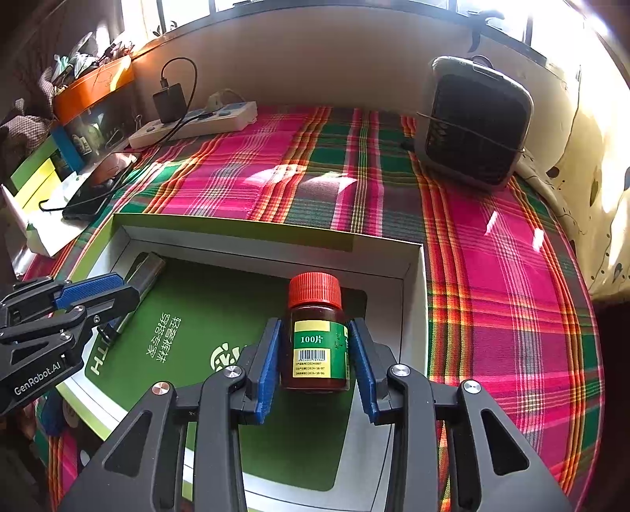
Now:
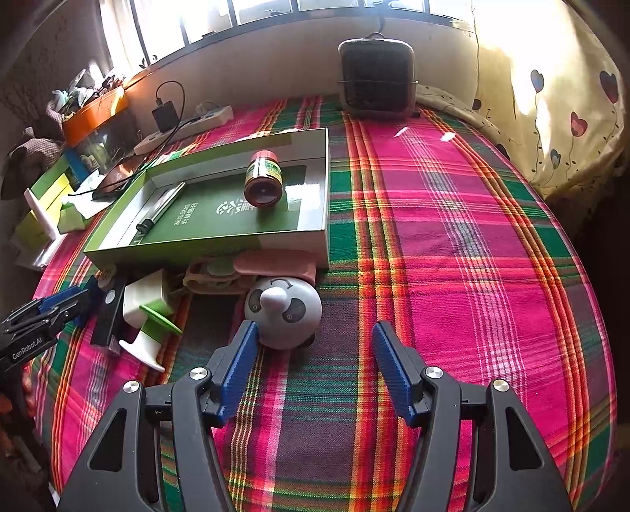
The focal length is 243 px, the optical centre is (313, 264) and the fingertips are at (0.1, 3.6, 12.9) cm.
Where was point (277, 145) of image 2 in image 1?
[326, 247]
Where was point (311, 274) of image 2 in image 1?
out of view
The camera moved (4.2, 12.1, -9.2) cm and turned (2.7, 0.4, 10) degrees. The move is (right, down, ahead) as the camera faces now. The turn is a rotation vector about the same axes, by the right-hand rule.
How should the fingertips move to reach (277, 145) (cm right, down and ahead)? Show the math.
Same point in image 1: (326, 247)
Lens distortion: too large to triangulate
Depth ≈ 23.3 cm
Right of the camera ≈ -3.8 cm
Down from the camera ≈ -12.6 cm
From the fingertips = (right, down, depth) - fingertips = (-3.8, -12.6, 23.3) - (0.1, 3.6, 12.9) = (-3.9, -16.2, 10.4) cm
Between the fingers? no
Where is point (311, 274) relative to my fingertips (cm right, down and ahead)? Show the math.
Same point in image 1: out of view, so can't triangulate
Depth ≈ 13.6 cm
Right of the camera = (x - centre x) * depth / focal length = (311 - 313) * 13.6 / 243 = -0.1 cm
Down from the camera = (y - centre y) * depth / focal length = (274 - 264) * 13.6 / 243 = 0.6 cm
From the fingertips = (right, down, depth) - fingertips = (-0.1, 0.6, 13.6) - (0.1, 3.6, 12.9) = (-0.2, -3.0, 0.7) cm
Between the fingers? no
